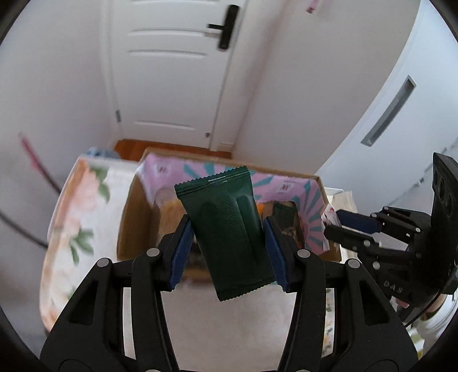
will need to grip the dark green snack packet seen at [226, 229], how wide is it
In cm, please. 4.5 cm or so.
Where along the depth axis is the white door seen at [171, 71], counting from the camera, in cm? Estimated at 86.5 cm.
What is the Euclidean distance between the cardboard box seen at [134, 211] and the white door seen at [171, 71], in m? Roughly 0.938 m.
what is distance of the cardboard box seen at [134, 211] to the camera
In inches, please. Around 8.9 in.
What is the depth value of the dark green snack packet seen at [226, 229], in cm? Depth: 11.1 cm.
